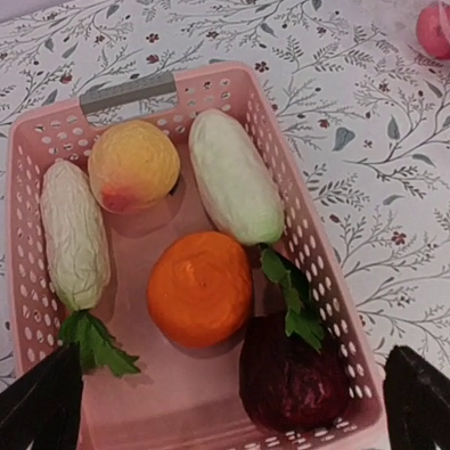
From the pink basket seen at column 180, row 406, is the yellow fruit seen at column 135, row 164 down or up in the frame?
up

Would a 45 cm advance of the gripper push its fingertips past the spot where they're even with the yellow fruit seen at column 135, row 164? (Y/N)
Y

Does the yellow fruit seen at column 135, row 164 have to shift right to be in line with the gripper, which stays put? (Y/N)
Y

